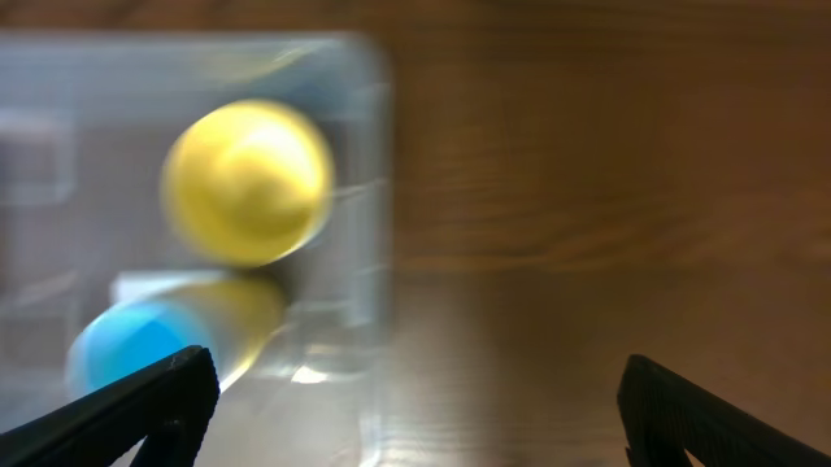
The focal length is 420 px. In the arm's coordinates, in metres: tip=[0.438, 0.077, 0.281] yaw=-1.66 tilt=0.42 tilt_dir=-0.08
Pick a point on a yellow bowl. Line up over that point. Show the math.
Yellow bowl: at (247, 177)
Where the gripper would land: (415, 267)
Error right in the image ~ -0.147 m
Error up in the image ~ 0.080 m
Image right, in the arm's axes = (cos(yaw), sin(yaw)) = (cos(-1.66), sin(-1.66)) = (-0.089, -0.996)
Image up, in the arm's axes = (-sin(yaw), cos(yaw)) = (0.996, -0.089)
Move = error right * image right + error up * image up = -0.147 * (-0.089, -0.996) + 0.080 * (0.996, -0.089) = (0.093, 0.139) m
New position = tip + move = (0.438, 0.077) + (0.093, 0.139) = (0.531, 0.216) m
Distance to move = sqrt(0.093**2 + 0.139**2) = 0.167 m
Already lined up (within 0.02 m)? 0.167 >= 0.02, so no
